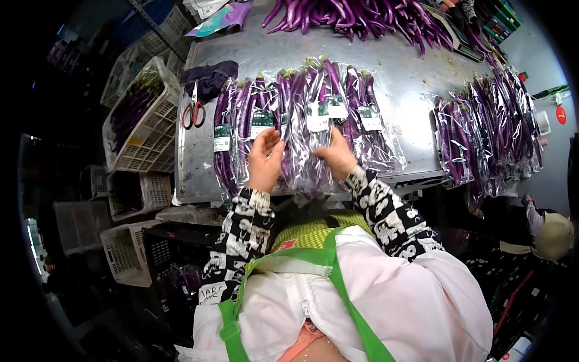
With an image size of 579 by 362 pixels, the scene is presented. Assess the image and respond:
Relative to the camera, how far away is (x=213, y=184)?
537 mm

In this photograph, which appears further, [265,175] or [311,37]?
[311,37]

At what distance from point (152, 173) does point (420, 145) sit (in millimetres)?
1635

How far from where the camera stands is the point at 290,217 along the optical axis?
4.328ft

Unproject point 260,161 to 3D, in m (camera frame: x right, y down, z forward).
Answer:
(-0.074, -0.036, 0.345)

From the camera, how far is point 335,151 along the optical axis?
37.5 cm

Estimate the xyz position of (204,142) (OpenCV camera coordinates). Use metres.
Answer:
(-0.315, -0.127, 0.546)

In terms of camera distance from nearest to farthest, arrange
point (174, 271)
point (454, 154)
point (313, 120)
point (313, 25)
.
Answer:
point (313, 120) < point (454, 154) < point (313, 25) < point (174, 271)

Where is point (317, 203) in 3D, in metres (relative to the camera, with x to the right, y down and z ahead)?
(0.122, 0.166, 1.322)

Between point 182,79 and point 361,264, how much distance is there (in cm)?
80.7

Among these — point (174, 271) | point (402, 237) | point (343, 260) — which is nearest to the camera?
point (343, 260)

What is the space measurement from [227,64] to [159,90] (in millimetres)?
616

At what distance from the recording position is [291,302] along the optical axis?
0.17 m

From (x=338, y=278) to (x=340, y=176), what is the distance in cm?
23.0

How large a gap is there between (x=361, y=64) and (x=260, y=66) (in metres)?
0.36

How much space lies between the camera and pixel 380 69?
0.55m

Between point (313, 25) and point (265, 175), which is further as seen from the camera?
point (313, 25)

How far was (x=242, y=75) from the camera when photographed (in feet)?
1.82

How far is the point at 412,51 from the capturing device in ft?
1.89

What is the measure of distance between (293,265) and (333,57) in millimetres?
658

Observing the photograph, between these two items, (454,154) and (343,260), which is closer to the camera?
(343,260)

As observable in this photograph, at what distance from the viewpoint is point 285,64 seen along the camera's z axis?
56.0cm

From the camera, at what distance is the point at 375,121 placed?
48.5 cm
